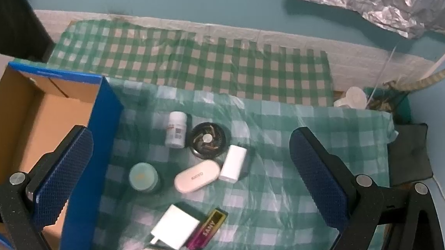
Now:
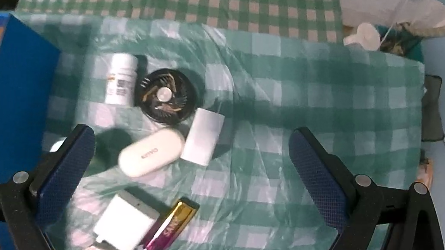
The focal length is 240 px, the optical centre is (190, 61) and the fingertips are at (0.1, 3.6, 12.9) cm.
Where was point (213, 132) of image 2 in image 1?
[240, 161]
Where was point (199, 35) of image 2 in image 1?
[227, 102]
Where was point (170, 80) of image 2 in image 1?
[211, 129]
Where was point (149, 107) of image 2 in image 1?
[196, 146]
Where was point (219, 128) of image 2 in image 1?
[243, 159]
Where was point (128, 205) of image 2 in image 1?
[181, 212]
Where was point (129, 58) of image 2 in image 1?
[183, 115]
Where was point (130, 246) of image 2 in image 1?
[178, 245]
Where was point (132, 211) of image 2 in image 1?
[183, 216]
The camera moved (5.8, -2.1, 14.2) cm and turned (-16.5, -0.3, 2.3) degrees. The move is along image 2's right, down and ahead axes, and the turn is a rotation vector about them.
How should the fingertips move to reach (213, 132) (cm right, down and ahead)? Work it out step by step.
In image 1: (240, 161)
Lens distortion: too large to triangulate
Depth ≈ 21.0 cm
Right of the camera ≈ 2.1 cm
Down from the camera ≈ 6.4 cm
Offset = (right, down, depth) - fingertips = (2.1, 6.4, 21.0) - (0.1, 3.6, 12.9) = (2.0, 2.8, 8.1) cm
Would closing now pinch that exact spot? no
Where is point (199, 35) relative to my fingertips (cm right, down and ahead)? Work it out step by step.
In image 1: (227, 102)
Lens distortion: small
With the camera's turn undone = (227, 102) rotated by (16.5, 0.3, -2.3) degrees = (228, 31)
Disparity in x = 228 - 199 = 29 px
Pixels from centre = 228 - 190 = 38 px
Depth = (focal length * move right - pixels from centre * move ahead) / disparity = (240 * 5.8 - 38 * 14.2) / 29 = (1392 - 539.6) / 29 = 852.4 / 29 = 29.4 cm
Right of the camera = (x - centre x) * depth / focal length = (199 - 190) * 29.4 / 240 = 1.1 cm
Down from the camera = (y - centre y) * depth / focal length = (35 - 61) * 29.4 / 240 = -3.2 cm
Offset = (right, down, depth) - fingertips = (1.1, -3.2, 29.4) - (0.1, 3.6, 12.9) = (1.0, -6.8, 16.5) cm
Would closing now pinch that exact spot? no
